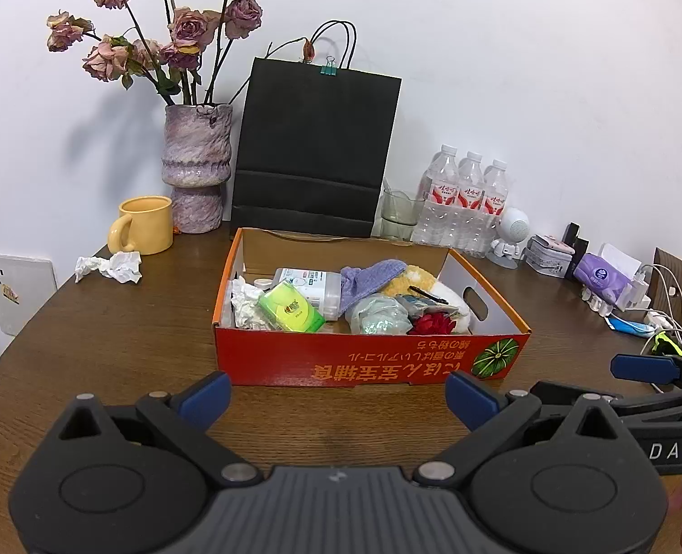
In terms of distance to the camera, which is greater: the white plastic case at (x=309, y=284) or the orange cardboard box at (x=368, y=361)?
white plastic case
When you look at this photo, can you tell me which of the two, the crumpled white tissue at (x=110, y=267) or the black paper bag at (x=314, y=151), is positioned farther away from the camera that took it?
black paper bag
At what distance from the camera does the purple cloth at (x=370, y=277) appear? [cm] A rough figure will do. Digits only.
42
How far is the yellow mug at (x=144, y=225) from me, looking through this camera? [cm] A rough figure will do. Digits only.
47
